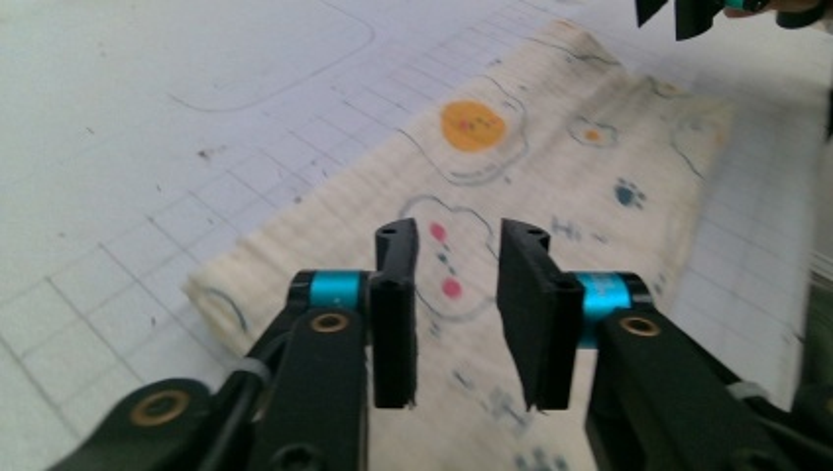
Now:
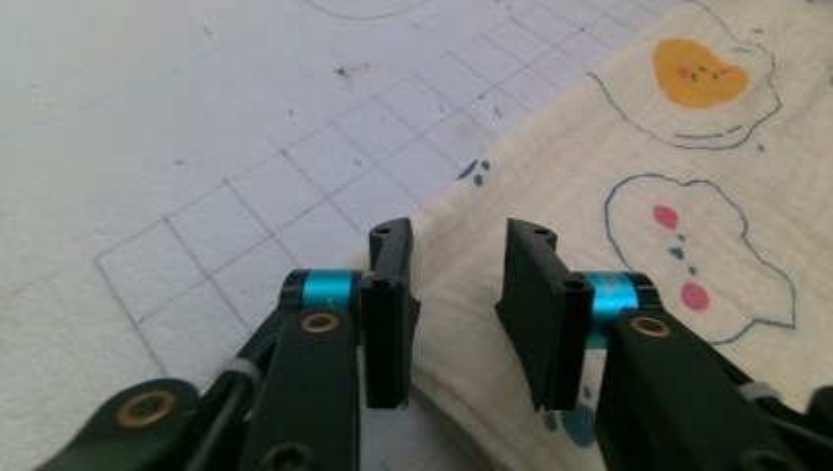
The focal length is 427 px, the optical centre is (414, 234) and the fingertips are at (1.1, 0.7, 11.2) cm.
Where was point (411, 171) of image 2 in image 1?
[252, 224]
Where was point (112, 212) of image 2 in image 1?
[2, 278]
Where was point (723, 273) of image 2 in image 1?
[474, 272]
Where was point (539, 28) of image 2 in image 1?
[364, 107]
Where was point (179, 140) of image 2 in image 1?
[62, 217]
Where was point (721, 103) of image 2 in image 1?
[485, 148]
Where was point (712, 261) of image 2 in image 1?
[466, 264]
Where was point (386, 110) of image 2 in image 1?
[236, 180]
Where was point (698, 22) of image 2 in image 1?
[481, 86]
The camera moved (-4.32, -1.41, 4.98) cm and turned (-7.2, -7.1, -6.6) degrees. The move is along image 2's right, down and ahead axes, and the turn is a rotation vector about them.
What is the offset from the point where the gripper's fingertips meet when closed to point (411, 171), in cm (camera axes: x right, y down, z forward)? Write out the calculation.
Same point in image 1: (252, 224)
Lens distortion: small
Without the rotation = (252, 224) rotated by (7.2, 7.1, 6.6) degrees = (314, 156)
Parallax in x = 314 - 411 = -97 px
Pixels from centre = 314 - 414 = -100 px
Depth = (focal length * move right - pixels from centre * move ahead) / parallax = (427 * (-4.32) - (-100) * 4.98) / (-97) = (-1844.64 - (-498)) / (-97) = -1346.64 / (-97) = 13.9 cm
Right of the camera = (x - centre x) * depth / focal length = (411 - 414) * 13.9 / 427 = -0.1 cm
Down from the camera = (y - centre y) * depth / focal length = (171 - 234) * 13.9 / 427 = -2.1 cm
From the fingertips = (right, down, depth) - fingertips = (-0.1, -2.1, 13.9) - (1.1, 0.7, 11.2) = (-1.2, -2.8, 2.7) cm
Would the fingertips close on that exact spot? no
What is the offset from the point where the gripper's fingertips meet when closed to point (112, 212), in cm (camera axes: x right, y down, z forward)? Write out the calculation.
Same point in image 1: (2, 278)
Lens distortion: small
Without the rotation = (2, 278) rotated by (7.2, 7.1, 6.6) degrees = (94, 182)
Parallax in y = 182 - 212 = -30 px
Pixels from centre = 182 - 234 = -52 px
Depth = (focal length * move down - pixels from centre * move ahead) / parallax = (427 * (-1.41) - (-52) * 4.98) / (-30) = (-602.07 - (-258.96)) / (-30) = -343.11 / (-30) = 11.4 cm
Right of the camera = (x - centre x) * depth / focal length = (112 - 414) * 11.4 / 427 = -8.1 cm
Down from the camera = (y - centre y) * depth / focal length = (212 - 234) * 11.4 / 427 = -0.6 cm
From the fingertips = (right, down, depth) - fingertips = (-8.1, -0.6, 11.4) - (1.1, 0.7, 11.2) = (-9.2, -1.3, 0.2) cm
Would the fingertips close on that exact spot? no
